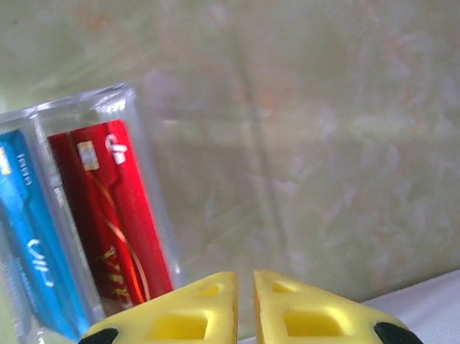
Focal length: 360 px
So in this frame, is the blue credit card at pixel (4, 154) off to the left or the right of the gripper? Return JSON. Answer: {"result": "left"}
Which way must the red credit card at pixel (94, 155) move, left or right in the image, to line up with the gripper? Return JSON. Answer: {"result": "right"}
which vertical way in the frame should the gripper move to line up with the blue credit card at pixel (4, 154)? Return JSON. Answer: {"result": "up"}
Determine whether a 0.1 m forward translation of the gripper moves the fingertips beyond the point level with the red credit card at pixel (94, 155). Return JSON. Answer: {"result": true}
In the direction the gripper is pointing, would moving 0.02 m take the fingertips beyond the blue credit card at pixel (4, 154)? Return JSON. Answer: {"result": false}
